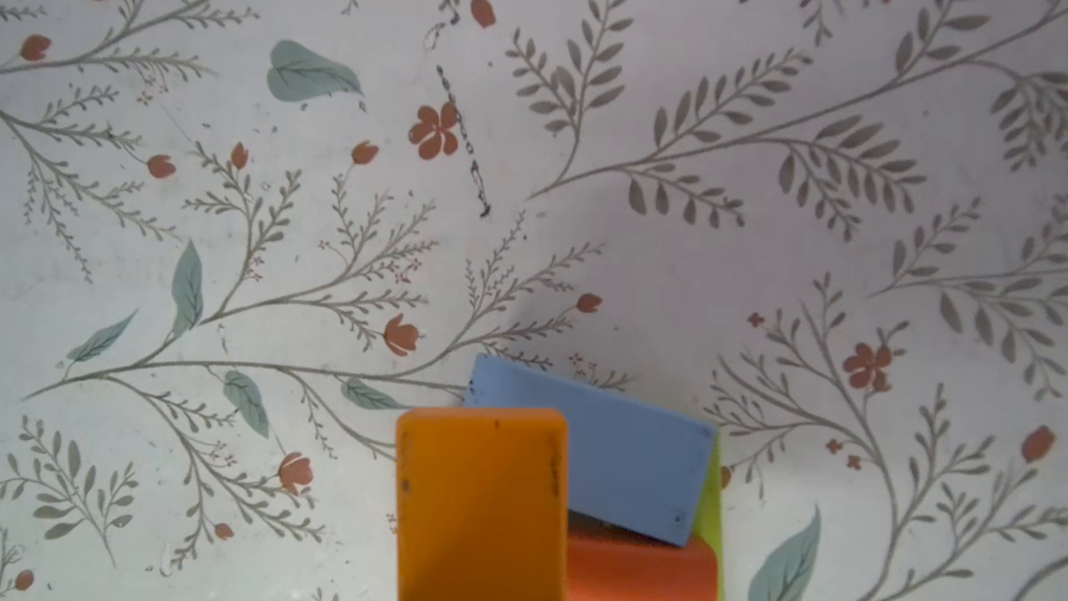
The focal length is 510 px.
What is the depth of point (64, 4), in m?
0.174
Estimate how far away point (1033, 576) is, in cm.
14.0
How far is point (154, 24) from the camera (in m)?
0.170
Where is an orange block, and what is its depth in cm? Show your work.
Pixel: (481, 460)
Edges: (399, 591), (565, 592)
Span in the image = sqrt((565 - 399)**2 + (592 - 591)**2) = 166 px
Actual span ~ 2.7 cm
Distance = focal length * actual span / span in the image = 510 * 2.7 / 166 = 8.3 cm
